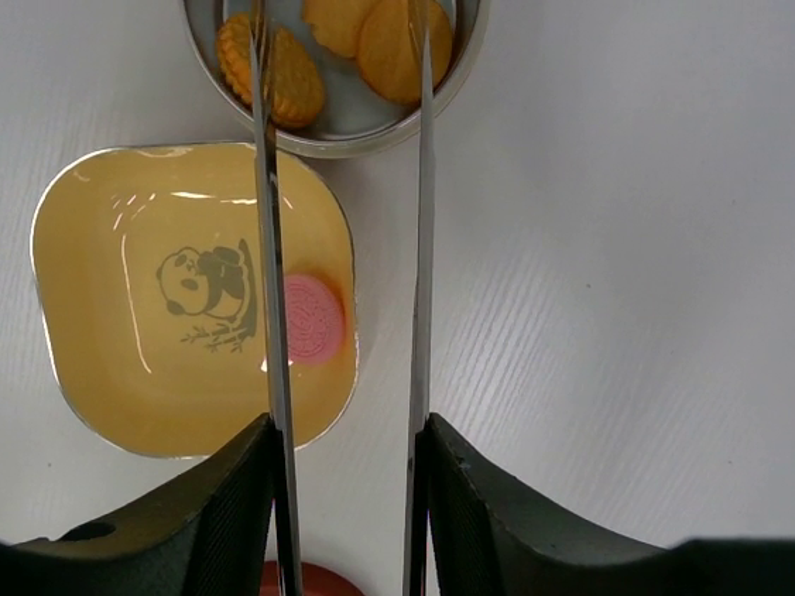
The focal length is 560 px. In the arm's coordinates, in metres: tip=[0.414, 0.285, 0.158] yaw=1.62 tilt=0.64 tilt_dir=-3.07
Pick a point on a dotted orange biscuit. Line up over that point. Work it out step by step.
Dotted orange biscuit: pixel (297, 78)
Going straight down, the gripper lands at: (354, 336)
Offset right in the image ≈ -0.024 m
Offset up in the image ≈ 0.106 m
Image right, in the arm's axes = (cos(yaw), sin(yaw)) = (cos(1.62), sin(1.62)) = (-0.049, 0.999)
Image up, in the arm's axes = (-sin(yaw), cos(yaw)) = (-0.999, -0.049)
Move = offset right * image right + offset up * image up = -0.024 * (-0.049, 0.999) + 0.106 * (-0.999, -0.049) = (-0.105, -0.029) m
New position = tip + move = (0.414, 0.285) + (-0.105, -0.029) = (0.309, 0.256) m
Distance to move = sqrt((-0.105)^2 + (-0.029)^2) = 0.109 m
Already lined up (within 0.02 m)? 0.109 >= 0.02, so no
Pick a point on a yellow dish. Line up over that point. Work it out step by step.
Yellow dish: pixel (146, 250)
Going straight down, the gripper lands at: (354, 336)
Offset right in the image ≈ -0.102 m
Offset up in the image ≈ 0.035 m
Image right, in the arm's axes = (cos(yaw), sin(yaw)) = (cos(1.62), sin(1.62)) = (-0.049, 0.999)
Image up, in the arm's axes = (-sin(yaw), cos(yaw)) = (-0.999, -0.049)
Move = offset right * image right + offset up * image up = -0.102 * (-0.049, 0.999) + 0.035 * (-0.999, -0.049) = (-0.030, -0.104) m
New position = tip + move = (0.414, 0.285) + (-0.030, -0.104) = (0.384, 0.181) m
Distance to move = sqrt((-0.030)^2 + (-0.104)^2) = 0.108 m
Already lined up (within 0.02 m)? 0.108 >= 0.02, so no
